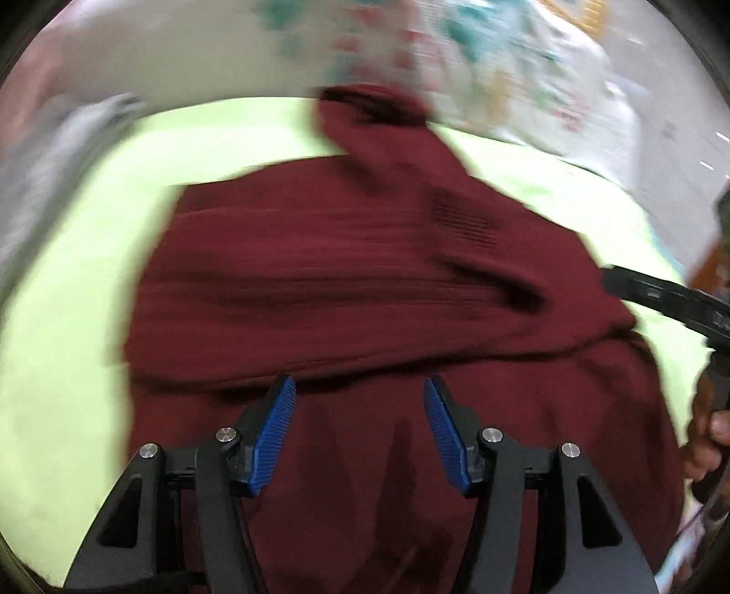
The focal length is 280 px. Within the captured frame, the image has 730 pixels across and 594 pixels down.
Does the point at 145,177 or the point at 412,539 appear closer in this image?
the point at 412,539

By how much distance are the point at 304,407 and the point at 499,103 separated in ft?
1.91

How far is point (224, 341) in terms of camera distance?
0.14 metres

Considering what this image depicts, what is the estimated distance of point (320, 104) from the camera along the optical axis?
0.999ft

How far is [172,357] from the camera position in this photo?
123 millimetres

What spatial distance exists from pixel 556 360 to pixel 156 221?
36.0cm

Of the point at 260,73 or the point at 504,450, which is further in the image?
the point at 260,73

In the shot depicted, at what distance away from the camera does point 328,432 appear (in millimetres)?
130

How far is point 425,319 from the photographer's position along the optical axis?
0.546ft

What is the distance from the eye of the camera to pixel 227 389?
0.13m

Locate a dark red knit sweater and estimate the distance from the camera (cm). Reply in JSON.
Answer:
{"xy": [365, 283], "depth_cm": 16.2}

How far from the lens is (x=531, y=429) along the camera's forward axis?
0.14 metres

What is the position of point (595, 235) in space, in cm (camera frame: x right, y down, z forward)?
(36.2, -10.1, 32.5)

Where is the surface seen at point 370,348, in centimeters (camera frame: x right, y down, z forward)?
(0.3, 2.8, 14.9)

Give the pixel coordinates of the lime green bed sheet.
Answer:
(68, 320)

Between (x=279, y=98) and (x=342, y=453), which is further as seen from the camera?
(x=279, y=98)

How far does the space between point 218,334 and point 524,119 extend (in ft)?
2.08

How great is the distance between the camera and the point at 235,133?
0.956ft

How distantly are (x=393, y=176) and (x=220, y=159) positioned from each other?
0.638ft
